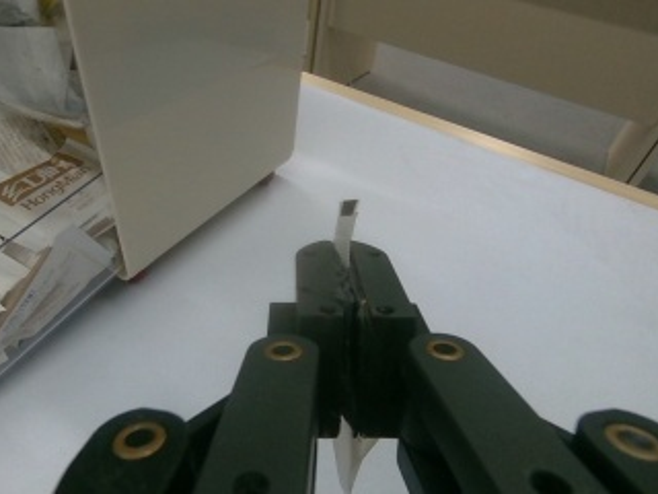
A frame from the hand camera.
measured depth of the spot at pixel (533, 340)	25.9 centimetres
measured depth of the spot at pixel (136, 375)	20.4 centimetres
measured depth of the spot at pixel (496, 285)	28.7 centimetres
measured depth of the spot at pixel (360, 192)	33.6 centimetres
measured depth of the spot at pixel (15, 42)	14.4 centimetres
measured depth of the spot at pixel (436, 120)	44.7 centimetres
